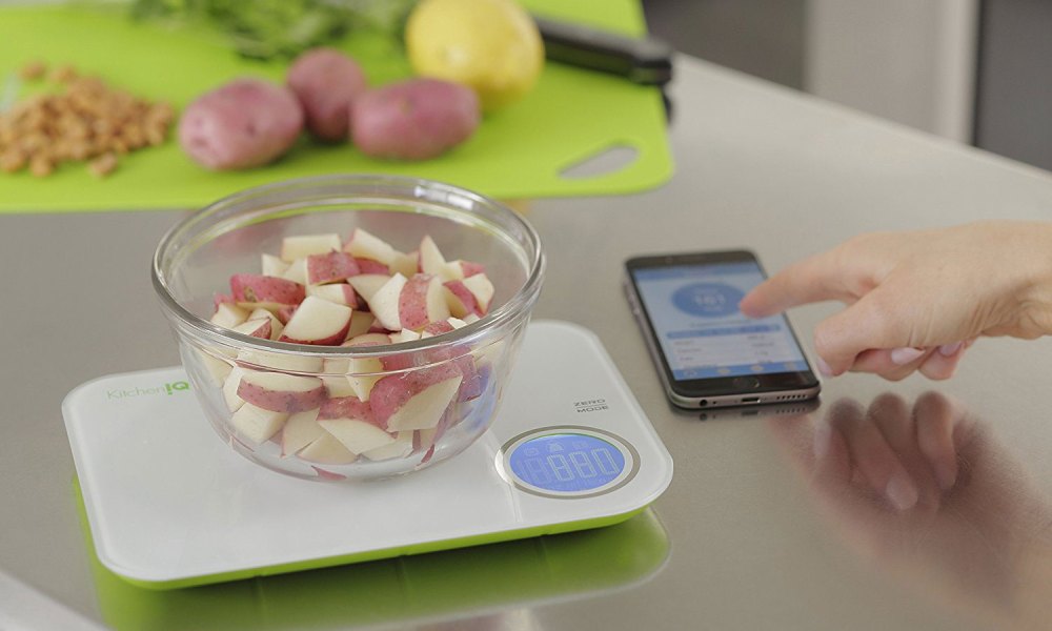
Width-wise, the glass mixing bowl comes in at 14 centimetres.
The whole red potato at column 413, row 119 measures 4 centimetres across.
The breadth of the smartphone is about 7 centimetres.
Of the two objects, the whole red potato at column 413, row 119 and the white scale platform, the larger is the white scale platform.
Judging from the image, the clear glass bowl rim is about 15 centimetres long.
